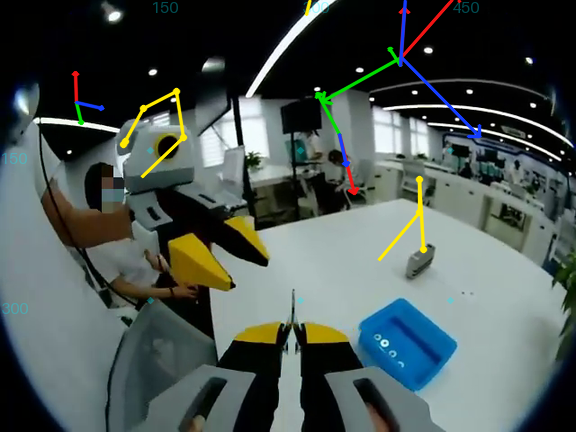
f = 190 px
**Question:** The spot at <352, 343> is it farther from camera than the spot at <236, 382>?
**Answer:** yes

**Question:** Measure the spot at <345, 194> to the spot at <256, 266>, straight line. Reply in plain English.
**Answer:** Roughly 191 cm in a straight line.

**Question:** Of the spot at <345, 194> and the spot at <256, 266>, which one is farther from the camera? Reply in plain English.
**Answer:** The spot at <345, 194> sits farther back.

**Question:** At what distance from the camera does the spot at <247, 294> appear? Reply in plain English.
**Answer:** Looks like 46 cm.

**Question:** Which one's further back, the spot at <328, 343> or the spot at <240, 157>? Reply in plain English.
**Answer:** The spot at <240, 157> is more distant.

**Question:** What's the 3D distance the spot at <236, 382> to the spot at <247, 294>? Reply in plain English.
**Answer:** Estimated: 44 cm.

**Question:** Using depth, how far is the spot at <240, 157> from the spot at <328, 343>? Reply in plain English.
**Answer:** Close to 79 cm.

